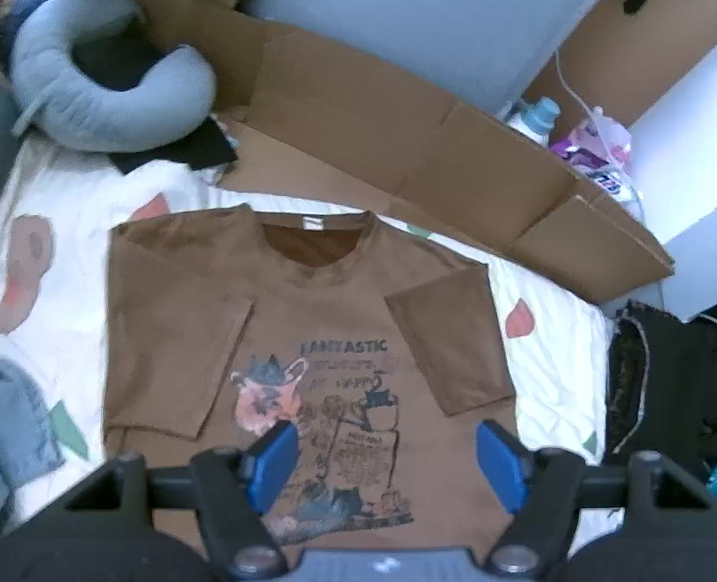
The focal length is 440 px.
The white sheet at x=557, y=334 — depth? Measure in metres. 0.668 m.
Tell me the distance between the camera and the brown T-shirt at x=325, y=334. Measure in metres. 0.544 m.
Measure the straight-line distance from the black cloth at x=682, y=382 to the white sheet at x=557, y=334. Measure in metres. 0.250 m.
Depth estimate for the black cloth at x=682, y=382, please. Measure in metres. 0.588 m.
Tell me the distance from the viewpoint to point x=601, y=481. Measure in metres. 0.081 m.
